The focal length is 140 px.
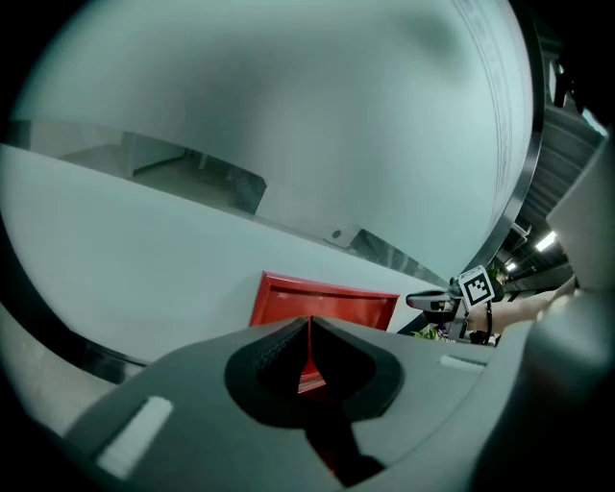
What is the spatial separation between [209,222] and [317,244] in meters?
0.109

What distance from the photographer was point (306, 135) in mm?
96

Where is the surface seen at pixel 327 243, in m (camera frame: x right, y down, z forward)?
(0.024, -0.002, 0.165)

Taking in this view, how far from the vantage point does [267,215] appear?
4.93 inches

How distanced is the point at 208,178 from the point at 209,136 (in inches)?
1.21

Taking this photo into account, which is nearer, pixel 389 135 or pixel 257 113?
pixel 257 113

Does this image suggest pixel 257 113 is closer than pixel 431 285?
Yes

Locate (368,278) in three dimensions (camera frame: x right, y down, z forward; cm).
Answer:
(11.2, 5.9, 24.6)

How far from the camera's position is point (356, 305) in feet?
0.841

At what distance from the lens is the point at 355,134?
0.104 metres

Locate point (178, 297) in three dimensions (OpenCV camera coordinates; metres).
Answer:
(-0.153, 0.062, 0.135)

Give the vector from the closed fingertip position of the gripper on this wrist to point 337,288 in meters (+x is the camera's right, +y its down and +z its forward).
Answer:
(0.039, 0.011, 0.100)

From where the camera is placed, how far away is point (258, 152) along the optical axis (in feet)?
0.310

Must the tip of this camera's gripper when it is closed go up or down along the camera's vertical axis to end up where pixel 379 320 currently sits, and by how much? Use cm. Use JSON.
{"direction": "down", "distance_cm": 13.5}

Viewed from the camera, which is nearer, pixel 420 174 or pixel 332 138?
pixel 332 138

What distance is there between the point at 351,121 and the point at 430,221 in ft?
0.746

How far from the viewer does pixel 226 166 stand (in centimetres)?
9.3

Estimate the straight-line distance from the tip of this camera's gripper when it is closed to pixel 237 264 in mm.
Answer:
91

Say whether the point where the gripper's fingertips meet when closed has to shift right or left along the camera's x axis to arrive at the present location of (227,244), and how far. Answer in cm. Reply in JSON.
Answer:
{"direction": "left", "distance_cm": 8.2}

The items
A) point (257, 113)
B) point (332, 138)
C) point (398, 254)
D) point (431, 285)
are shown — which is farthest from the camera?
point (431, 285)

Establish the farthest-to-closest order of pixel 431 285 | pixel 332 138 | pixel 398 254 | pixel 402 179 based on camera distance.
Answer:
pixel 431 285 > pixel 398 254 > pixel 402 179 > pixel 332 138

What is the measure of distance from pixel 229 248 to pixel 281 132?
10.9 cm

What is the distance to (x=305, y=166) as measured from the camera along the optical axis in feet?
0.363

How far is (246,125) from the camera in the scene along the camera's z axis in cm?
8.1

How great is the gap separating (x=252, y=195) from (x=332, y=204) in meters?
0.075

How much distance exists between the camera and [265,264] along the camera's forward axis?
153 mm

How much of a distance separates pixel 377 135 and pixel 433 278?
0.586 meters
